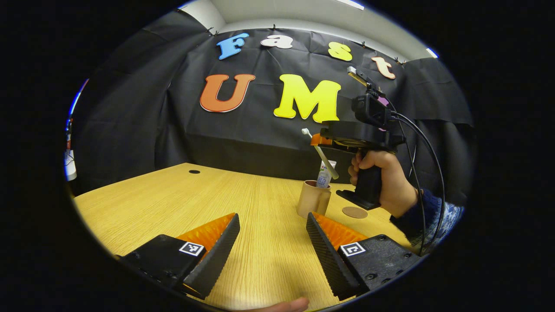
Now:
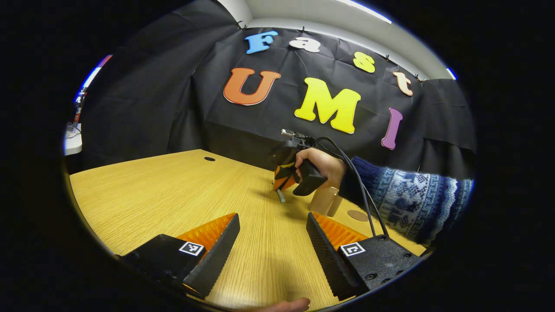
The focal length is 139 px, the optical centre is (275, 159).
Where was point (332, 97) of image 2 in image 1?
[310, 90]
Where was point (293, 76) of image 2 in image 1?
[268, 76]
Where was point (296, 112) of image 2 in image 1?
[275, 111]
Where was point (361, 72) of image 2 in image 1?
[338, 62]
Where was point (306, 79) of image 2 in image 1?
[281, 77]
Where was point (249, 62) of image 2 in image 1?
[223, 67]
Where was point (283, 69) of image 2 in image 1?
[257, 69]
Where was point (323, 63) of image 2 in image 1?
[297, 57]
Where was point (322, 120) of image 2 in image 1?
[304, 116]
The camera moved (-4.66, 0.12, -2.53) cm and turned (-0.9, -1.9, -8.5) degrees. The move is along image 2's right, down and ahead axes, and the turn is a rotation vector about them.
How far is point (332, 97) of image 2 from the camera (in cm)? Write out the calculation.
Match in image 1: (310, 90)
Lens distortion: too large to triangulate
Depth ≈ 65.0 cm
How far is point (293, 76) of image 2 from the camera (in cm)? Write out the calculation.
Match in image 1: (268, 76)
Lens distortion: too large to triangulate
Depth ≈ 66.2 cm
